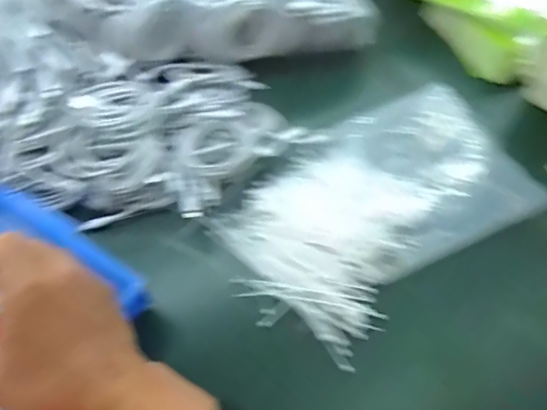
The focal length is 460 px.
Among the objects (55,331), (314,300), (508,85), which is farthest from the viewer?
(508,85)

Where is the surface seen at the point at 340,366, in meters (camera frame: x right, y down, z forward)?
(0.058, 0.137, 0.393)

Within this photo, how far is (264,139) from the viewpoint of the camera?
1.673 ft

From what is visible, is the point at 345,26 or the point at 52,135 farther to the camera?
the point at 345,26

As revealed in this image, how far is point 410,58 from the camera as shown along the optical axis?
58.6cm

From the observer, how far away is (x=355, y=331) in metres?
0.410

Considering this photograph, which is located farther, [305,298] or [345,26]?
[345,26]

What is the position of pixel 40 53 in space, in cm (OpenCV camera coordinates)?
(-24.6, -16.1, 49.1)

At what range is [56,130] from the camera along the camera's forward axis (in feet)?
1.653

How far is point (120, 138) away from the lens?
498mm

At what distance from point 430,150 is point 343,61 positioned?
0.176 meters

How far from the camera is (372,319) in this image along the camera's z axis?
0.412 metres

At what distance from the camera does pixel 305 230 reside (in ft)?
1.522

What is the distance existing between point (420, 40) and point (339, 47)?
0.376ft

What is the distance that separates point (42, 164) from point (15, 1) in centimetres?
19.6

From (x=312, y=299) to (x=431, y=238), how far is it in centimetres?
13.1

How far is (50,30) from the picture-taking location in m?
0.516

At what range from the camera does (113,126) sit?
19.26 inches

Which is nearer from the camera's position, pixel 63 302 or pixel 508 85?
pixel 63 302

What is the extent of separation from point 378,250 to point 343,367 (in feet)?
0.379

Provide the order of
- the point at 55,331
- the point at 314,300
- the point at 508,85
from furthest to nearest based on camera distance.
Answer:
the point at 508,85 → the point at 314,300 → the point at 55,331

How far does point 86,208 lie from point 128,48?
187mm

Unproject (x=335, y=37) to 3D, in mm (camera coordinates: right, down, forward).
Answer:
(78, -209, 565)
